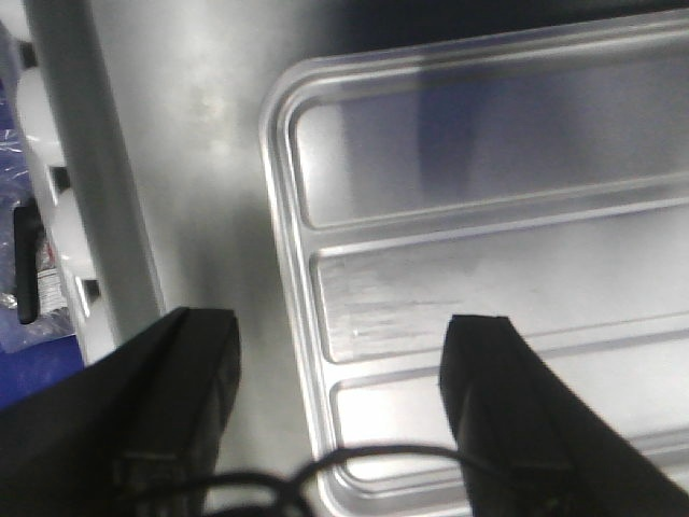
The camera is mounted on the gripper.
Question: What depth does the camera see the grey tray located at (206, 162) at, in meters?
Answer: 0.162 meters

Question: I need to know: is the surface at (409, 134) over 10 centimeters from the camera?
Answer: yes

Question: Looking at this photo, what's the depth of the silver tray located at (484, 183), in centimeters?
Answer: 15.9 centimeters

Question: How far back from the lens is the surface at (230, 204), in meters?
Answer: 0.166 meters

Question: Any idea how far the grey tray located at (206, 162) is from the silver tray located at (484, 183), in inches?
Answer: 3.3 inches

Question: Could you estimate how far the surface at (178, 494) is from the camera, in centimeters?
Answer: 7.7 centimeters

